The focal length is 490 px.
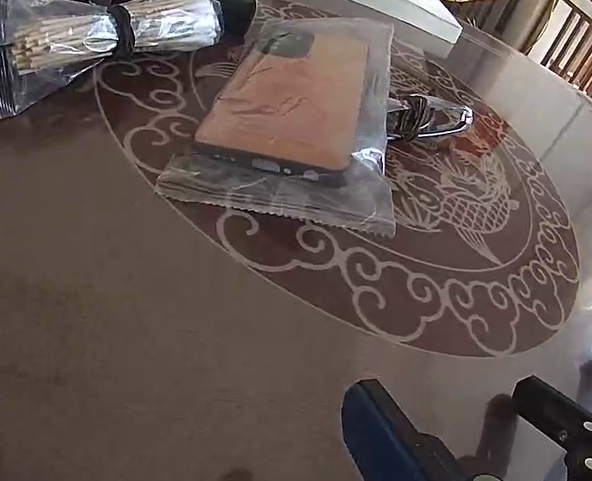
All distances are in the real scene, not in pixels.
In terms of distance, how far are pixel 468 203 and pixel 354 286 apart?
128 millimetres

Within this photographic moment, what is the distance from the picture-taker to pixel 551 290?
28.0 cm

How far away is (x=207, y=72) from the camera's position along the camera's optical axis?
27.2 centimetres

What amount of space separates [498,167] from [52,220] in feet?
1.027

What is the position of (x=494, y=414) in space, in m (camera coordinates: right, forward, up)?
(0.095, 0.199, -0.075)

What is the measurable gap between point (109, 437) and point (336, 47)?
0.258 m

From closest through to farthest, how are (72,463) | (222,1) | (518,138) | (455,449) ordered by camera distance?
(72,463) < (455,449) < (222,1) < (518,138)

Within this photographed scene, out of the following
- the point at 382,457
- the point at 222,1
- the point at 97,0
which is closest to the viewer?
the point at 382,457

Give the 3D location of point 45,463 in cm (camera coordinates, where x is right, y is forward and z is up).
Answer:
(-6.9, 11.5, -6.6)

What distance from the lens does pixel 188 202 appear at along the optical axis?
7.91 inches

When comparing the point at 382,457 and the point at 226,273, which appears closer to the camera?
the point at 382,457

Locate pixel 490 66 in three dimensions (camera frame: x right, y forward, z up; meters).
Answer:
(0.247, 0.530, 0.203)

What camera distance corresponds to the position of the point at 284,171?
0.210 meters

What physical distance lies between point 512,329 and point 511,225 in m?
0.090

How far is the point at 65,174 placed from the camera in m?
0.184

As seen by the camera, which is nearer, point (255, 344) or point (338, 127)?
point (255, 344)

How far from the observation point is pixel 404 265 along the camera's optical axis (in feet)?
0.758

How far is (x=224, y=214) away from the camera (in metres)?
0.205

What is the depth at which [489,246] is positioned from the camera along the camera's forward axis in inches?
10.84

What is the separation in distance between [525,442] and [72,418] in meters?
0.196

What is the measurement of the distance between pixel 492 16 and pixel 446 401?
275.1cm

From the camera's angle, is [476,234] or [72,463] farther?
[476,234]

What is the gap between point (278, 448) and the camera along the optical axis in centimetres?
15.0
